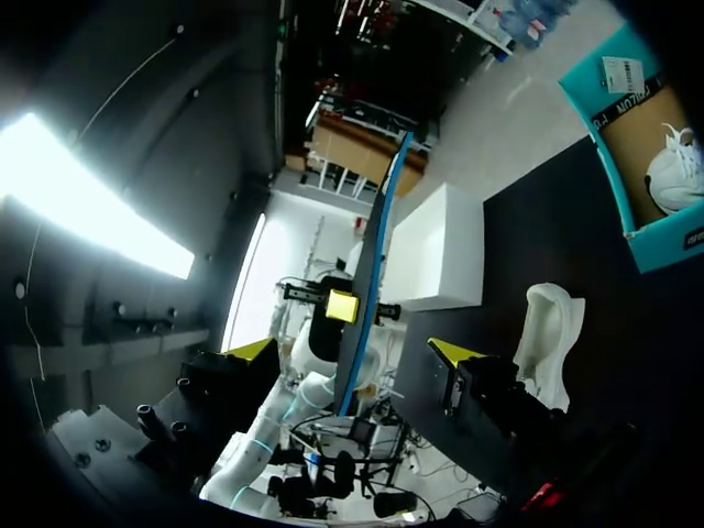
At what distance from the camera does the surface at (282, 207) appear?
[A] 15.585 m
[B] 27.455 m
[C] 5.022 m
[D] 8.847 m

C

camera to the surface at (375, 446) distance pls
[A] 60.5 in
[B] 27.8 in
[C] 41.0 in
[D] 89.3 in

A

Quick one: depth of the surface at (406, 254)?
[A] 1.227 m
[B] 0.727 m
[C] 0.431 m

B

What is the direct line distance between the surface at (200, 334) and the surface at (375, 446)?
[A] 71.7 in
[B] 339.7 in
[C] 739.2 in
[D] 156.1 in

D

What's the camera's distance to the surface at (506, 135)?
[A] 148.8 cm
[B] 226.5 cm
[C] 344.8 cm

A

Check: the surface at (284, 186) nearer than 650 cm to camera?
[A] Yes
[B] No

A

